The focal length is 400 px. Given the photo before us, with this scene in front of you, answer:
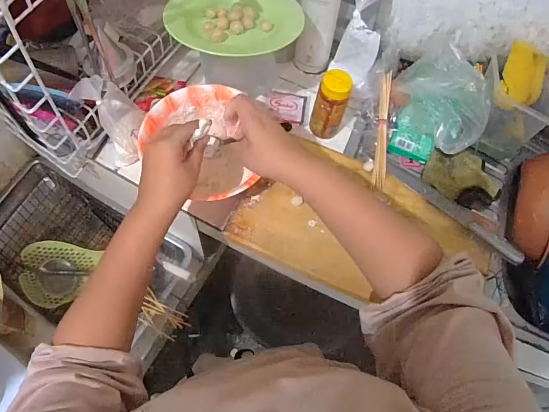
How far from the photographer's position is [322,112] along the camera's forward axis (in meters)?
0.58

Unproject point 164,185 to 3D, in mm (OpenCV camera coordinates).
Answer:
(-117, -21, 409)

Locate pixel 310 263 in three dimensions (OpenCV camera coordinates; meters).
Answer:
(0.051, 0.078, 0.533)

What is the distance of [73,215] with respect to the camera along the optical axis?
0.78 m

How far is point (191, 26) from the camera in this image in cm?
50.3

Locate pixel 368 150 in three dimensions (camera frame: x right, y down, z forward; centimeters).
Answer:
(16.1, -8.9, 65.1)

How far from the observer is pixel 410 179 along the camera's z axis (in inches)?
23.64

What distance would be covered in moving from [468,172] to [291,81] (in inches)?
14.30

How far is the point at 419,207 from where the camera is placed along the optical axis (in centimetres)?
57.3

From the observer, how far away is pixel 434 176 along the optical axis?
0.62m

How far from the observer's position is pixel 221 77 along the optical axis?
61.4 cm

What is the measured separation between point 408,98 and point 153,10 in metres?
0.47

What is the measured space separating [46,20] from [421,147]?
68.4 centimetres

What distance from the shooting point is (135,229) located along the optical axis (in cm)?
39.7

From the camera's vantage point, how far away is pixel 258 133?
428mm
